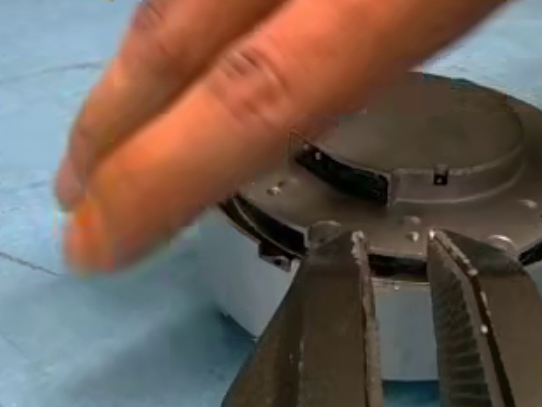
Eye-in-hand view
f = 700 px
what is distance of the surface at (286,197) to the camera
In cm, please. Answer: Looks like 14.4 centimetres.
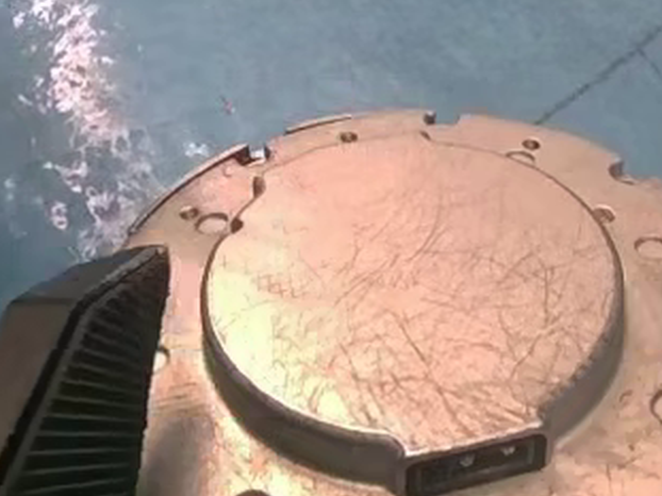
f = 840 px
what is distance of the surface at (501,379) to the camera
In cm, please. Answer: Looks like 9.8 centimetres.
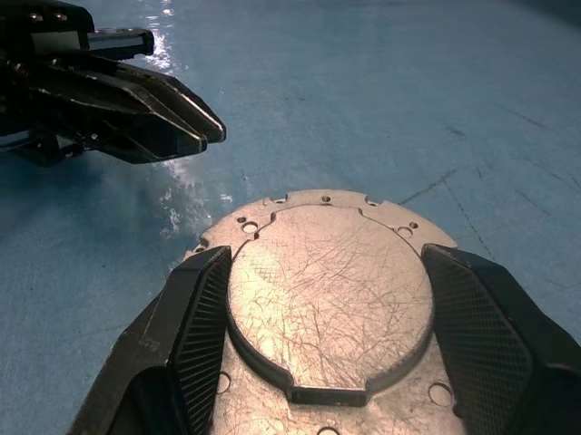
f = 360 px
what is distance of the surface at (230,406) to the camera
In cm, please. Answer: Looks like 7.9 centimetres.
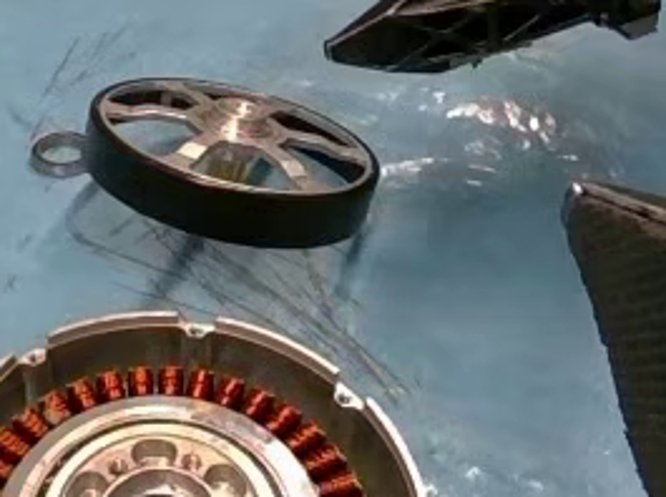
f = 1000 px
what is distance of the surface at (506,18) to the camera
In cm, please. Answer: Looks like 26.1 centimetres.
